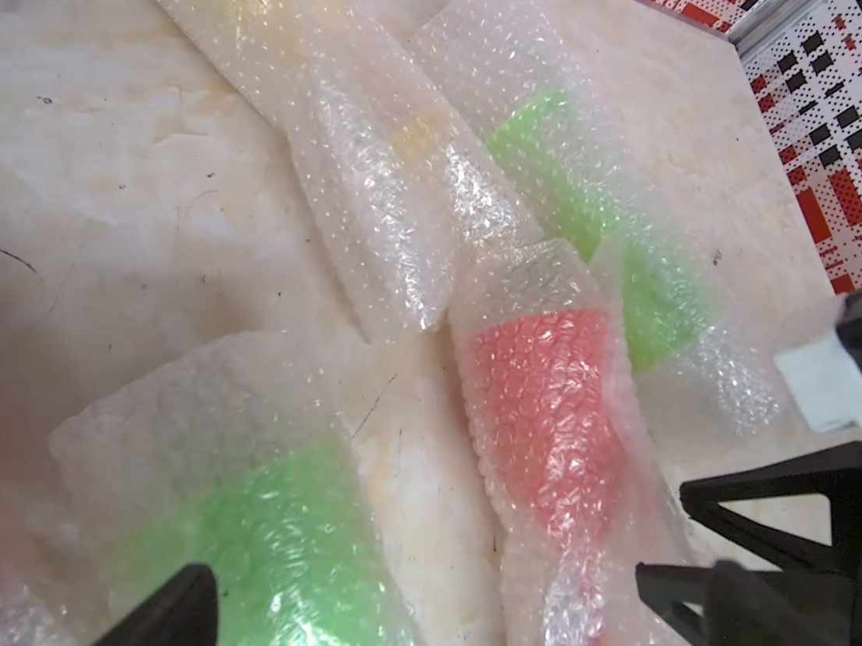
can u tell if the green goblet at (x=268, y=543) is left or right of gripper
Looks like left.

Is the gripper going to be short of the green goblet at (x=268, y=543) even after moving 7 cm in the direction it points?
no

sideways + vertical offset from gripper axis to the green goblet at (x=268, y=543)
The gripper should go 5.8 cm to the left and 4.9 cm down.

